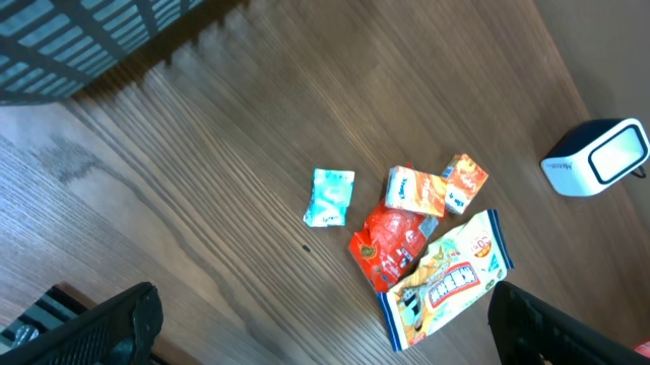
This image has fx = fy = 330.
Counting everything to the gripper's right as seen by the camera, is the red pouch at <387, 243> one of the things counted? -> yes
What sign is the orange carton at <465, 176>'s horizontal offset from centre if rightward counts as positive, positive or negative? -> positive
